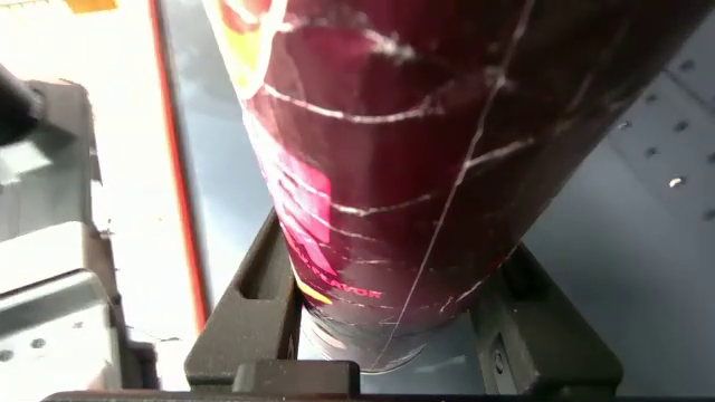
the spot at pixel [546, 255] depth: 9 inches.
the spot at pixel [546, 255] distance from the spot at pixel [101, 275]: 14 inches.
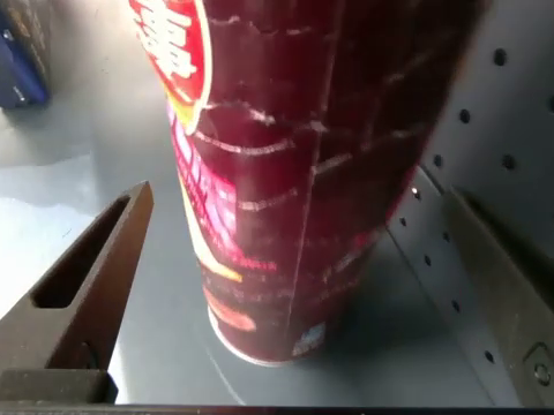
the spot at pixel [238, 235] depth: 4 inches.
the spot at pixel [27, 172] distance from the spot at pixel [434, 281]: 10 inches.
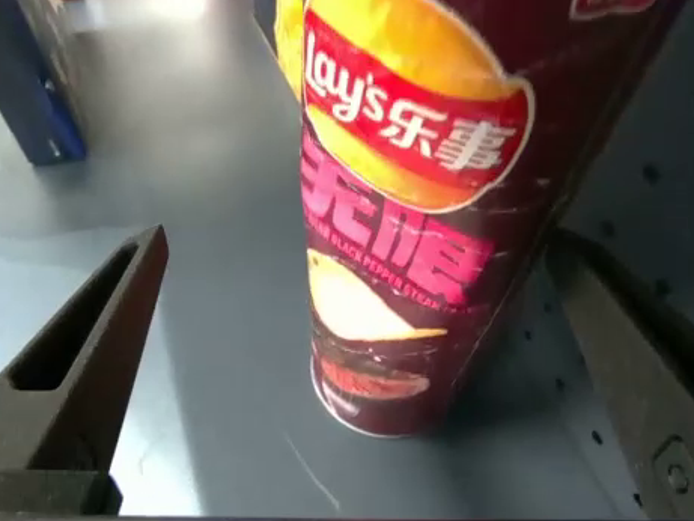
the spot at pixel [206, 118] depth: 13 inches.
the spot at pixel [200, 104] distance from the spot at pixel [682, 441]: 13 inches.
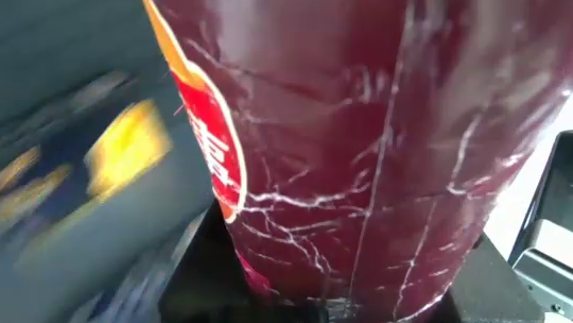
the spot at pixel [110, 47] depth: 13 inches.
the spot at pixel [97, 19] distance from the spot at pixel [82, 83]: 2 inches.
